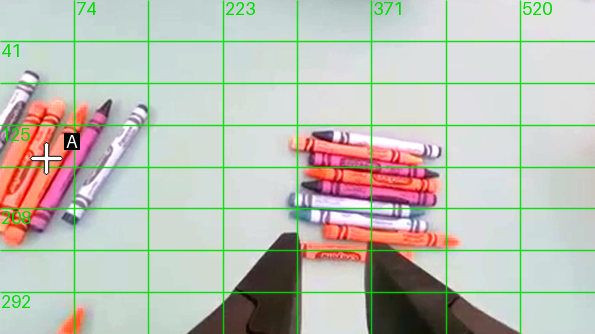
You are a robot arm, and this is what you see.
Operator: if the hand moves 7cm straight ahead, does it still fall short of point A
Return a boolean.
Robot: true
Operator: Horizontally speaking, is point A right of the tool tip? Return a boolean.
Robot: false
